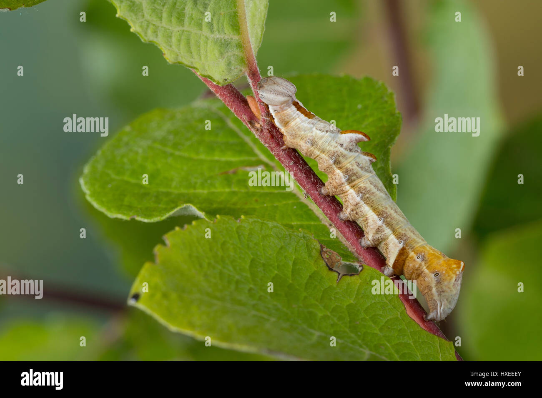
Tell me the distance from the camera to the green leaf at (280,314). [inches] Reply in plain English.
It's roughly 3.5 in from the lens.
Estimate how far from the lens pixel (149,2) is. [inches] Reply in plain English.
Looks like 3.1 in.
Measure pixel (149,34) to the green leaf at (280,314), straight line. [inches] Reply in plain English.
roughly 1.3 in
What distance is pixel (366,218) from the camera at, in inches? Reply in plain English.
Looks like 3.6 in.
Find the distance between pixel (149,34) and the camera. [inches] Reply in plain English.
I'd say 3.1 in.
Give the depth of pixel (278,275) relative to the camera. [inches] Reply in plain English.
Estimated at 3.4 in.
